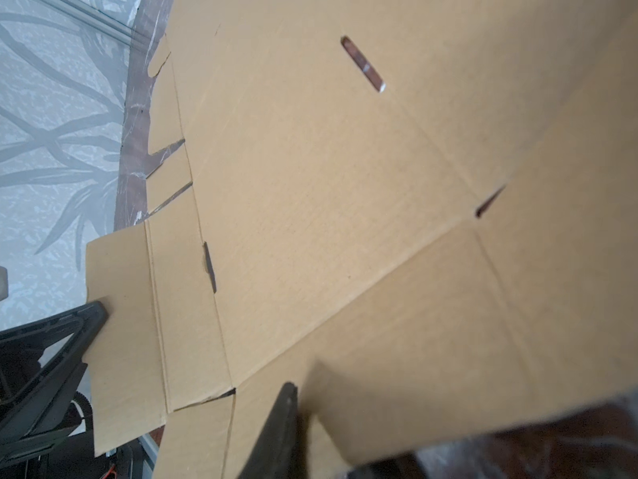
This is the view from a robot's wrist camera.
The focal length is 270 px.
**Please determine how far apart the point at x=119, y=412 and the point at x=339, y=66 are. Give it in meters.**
0.229 m.

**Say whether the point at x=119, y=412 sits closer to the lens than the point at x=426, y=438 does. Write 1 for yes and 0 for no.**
0

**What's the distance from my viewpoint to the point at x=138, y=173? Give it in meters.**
0.420 m.

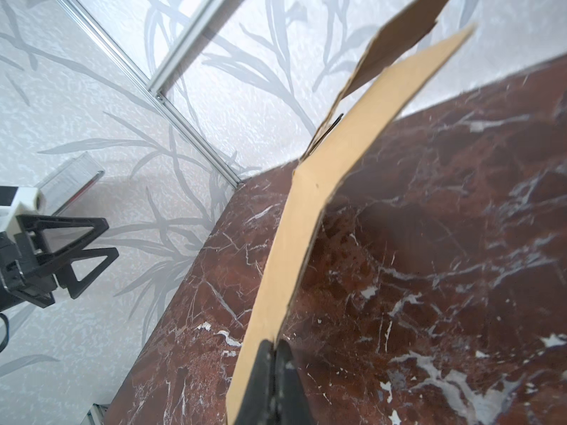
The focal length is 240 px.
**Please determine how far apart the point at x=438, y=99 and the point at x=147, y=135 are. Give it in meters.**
0.771 m.

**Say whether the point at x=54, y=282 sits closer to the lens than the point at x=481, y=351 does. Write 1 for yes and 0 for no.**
0

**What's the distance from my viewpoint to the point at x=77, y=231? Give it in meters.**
0.274 m.

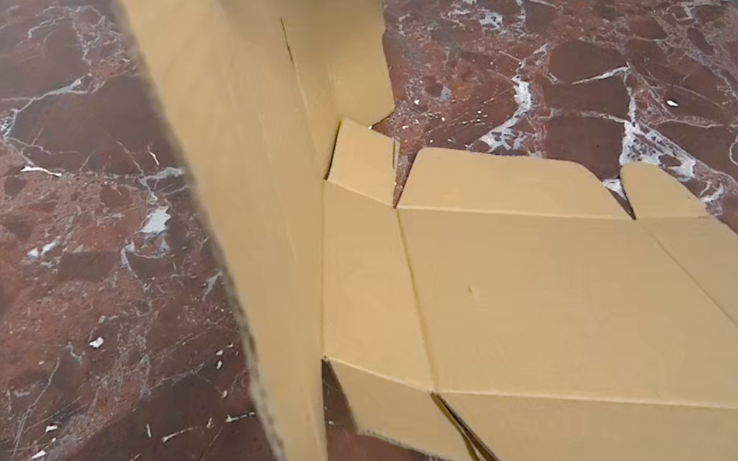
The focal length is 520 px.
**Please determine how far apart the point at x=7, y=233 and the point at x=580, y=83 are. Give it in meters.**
0.425 m.

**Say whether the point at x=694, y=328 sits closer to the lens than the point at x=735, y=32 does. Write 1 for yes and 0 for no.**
1

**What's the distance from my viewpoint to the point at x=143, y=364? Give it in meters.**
0.260 m.

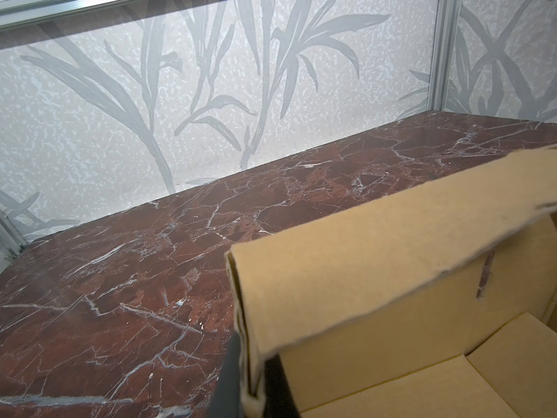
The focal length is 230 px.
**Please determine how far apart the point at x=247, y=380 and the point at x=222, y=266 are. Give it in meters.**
0.268 m.

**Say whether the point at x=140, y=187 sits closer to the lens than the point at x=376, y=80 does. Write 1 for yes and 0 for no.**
1

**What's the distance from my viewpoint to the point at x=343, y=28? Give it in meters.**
0.604 m.

